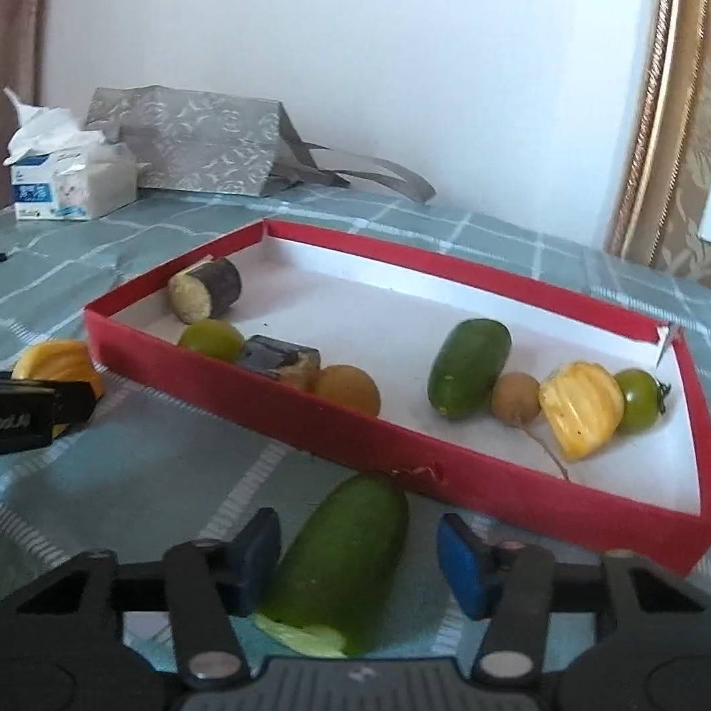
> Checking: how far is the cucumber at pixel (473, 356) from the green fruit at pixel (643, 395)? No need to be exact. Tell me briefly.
My estimate is 0.09 meters.
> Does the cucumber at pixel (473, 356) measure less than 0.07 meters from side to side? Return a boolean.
true
